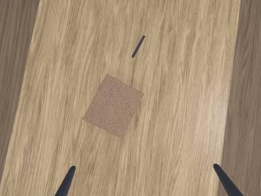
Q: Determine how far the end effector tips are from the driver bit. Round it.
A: Approx. 38 centimetres
